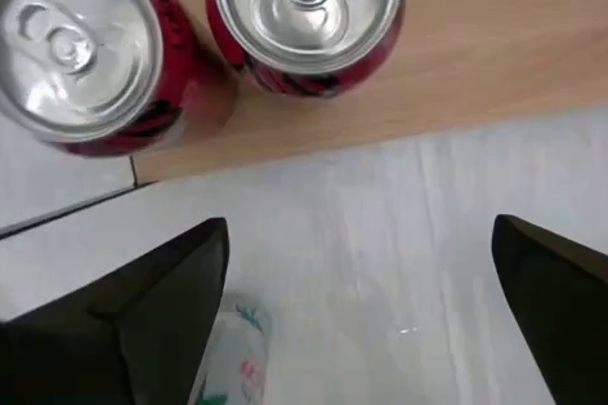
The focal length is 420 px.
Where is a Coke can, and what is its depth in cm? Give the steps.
Position in the image: (101, 75)
Opposite edges: (10, 119), (178, 3)
Span in pixels = √((178 − 10)² + (119 − 3)²) = 204 px
Physical span ≈ 6.0 cm
Distance from the camera = focal length × physical span / span in pixels = 420 × 6.0 / 204 = 12.4 cm
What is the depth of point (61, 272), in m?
0.293
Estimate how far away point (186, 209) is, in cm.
29.2
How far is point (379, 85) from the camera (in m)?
0.246
